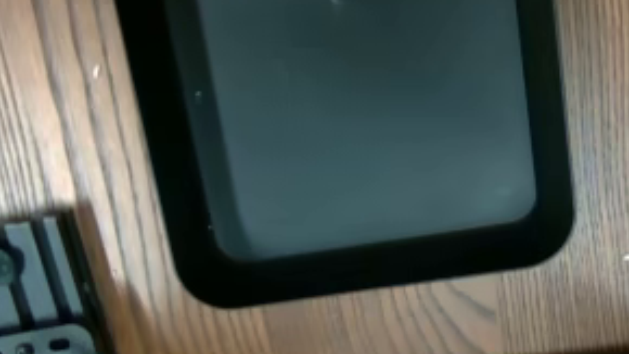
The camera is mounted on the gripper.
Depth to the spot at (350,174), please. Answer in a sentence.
The camera is 35.9 cm from the spot at (350,174).
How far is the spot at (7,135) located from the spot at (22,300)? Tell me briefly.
Best guess: 8.4 cm.
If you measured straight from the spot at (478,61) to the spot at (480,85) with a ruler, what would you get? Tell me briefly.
Looks like 1.2 cm.
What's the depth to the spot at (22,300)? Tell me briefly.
37.2 cm.
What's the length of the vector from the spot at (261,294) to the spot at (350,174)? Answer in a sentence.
My estimate is 7.8 cm.
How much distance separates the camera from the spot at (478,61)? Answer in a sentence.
The depth is 34.1 cm.
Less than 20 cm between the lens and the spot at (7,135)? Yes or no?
No.
